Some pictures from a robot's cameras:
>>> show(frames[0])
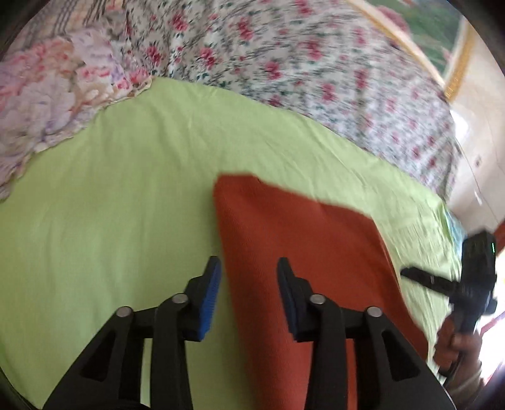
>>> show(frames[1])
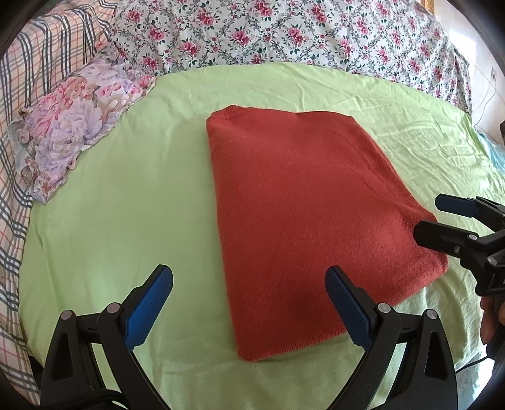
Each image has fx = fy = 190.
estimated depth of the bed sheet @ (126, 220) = 21.9 centimetres
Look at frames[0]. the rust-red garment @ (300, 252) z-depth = 19.5 centimetres
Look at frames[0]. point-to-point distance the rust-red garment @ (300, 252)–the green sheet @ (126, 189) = 21.5 centimetres
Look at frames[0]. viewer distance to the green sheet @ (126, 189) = 20.6 centimetres
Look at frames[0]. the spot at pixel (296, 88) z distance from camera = 37.6 centimetres
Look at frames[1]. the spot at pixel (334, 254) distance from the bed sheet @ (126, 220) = 24.2 centimetres
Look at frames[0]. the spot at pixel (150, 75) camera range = 32.9 centimetres
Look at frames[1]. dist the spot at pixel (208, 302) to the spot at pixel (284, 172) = 14.8 centimetres
